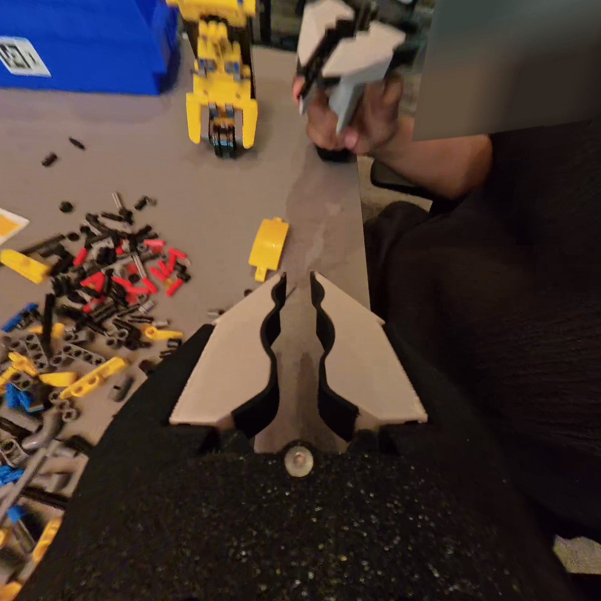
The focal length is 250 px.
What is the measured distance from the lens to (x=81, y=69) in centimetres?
28.7

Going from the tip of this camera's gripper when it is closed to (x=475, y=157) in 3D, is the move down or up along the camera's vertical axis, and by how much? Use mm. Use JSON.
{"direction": "up", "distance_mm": 158}

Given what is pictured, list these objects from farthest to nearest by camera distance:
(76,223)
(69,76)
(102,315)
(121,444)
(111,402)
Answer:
1. (69,76)
2. (76,223)
3. (102,315)
4. (111,402)
5. (121,444)

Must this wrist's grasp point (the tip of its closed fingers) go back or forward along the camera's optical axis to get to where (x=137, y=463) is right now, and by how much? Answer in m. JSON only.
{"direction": "back", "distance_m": 0.098}

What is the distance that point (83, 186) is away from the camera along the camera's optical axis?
24.1 cm

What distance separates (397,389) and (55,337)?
0.733 ft

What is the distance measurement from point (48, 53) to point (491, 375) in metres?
0.53

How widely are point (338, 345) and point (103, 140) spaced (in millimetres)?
350

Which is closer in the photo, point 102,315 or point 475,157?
point 102,315

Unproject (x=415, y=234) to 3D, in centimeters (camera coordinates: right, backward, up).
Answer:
(13.3, -29.1, 7.6)

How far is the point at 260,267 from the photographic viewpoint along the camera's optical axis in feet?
0.69

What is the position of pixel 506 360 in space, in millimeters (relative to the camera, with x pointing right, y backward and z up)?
(139, -170, -40)

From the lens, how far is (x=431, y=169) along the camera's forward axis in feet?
1.04

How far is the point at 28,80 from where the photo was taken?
292mm

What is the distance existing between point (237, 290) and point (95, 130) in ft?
0.85

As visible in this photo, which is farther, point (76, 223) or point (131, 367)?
point (76, 223)

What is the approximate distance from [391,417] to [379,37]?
0.754 ft

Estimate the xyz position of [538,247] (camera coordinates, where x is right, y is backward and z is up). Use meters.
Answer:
(0.156, -0.165, 0.035)

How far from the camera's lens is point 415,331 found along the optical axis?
23.1 centimetres

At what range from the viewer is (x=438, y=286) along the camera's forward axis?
0.759 ft

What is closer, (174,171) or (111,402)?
(111,402)

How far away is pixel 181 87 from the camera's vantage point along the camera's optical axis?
0.34 m

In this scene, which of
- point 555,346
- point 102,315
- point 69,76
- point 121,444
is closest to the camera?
point 121,444

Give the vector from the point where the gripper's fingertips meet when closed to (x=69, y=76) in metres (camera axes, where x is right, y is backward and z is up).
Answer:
(-0.268, -0.140, 0.245)

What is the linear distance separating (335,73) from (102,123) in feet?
0.96

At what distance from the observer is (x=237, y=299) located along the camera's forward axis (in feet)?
0.67

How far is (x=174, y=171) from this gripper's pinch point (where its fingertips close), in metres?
0.21
